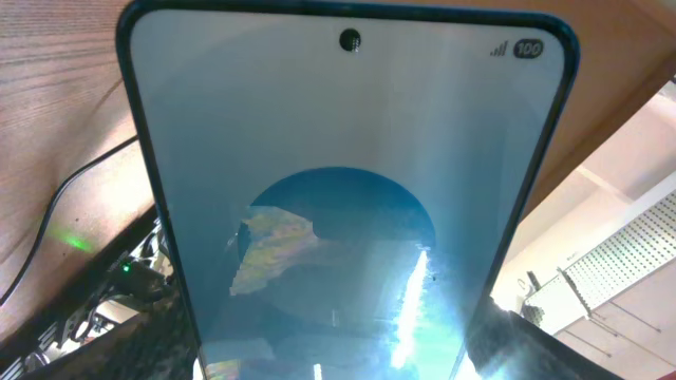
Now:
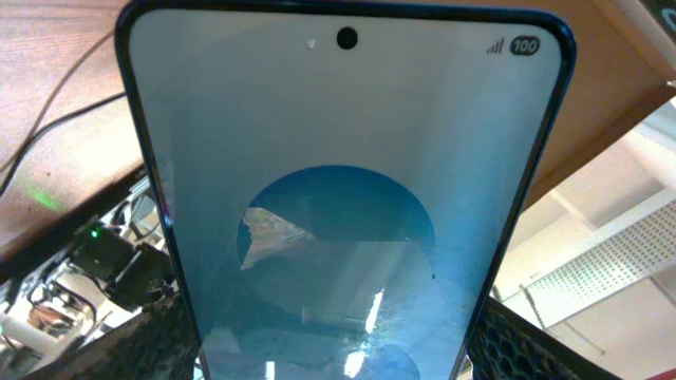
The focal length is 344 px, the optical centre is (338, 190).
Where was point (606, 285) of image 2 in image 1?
[652, 259]
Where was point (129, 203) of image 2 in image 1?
[155, 234]
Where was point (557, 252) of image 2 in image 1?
[592, 230]
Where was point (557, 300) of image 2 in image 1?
[599, 280]
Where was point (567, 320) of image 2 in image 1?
[613, 300]
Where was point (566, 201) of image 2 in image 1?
[595, 175]
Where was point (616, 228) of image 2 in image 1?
[654, 198]
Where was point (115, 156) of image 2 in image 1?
[136, 193]
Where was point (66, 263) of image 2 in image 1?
[104, 299]
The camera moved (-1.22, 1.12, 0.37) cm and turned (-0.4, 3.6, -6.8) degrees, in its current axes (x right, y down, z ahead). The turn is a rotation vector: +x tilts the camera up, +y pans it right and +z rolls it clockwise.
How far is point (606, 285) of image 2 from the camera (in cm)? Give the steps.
In image 1: (652, 259)
Lens distortion: small
Without the rotation = (652, 259) rotated by (0.4, -3.6, 6.8) degrees = (605, 286)
Parallax in x = 605 - 606 = -1 px, too small to triangulate
Depth ~ 261.0 cm
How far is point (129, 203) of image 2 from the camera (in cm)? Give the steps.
In image 1: (155, 234)
Lens distortion: small
Without the rotation = (155, 234) rotated by (0.4, -3.6, 6.8) degrees = (122, 209)
Parallax in x = 122 - 129 = -7 px, too small to triangulate
Depth ~ 54.9 cm
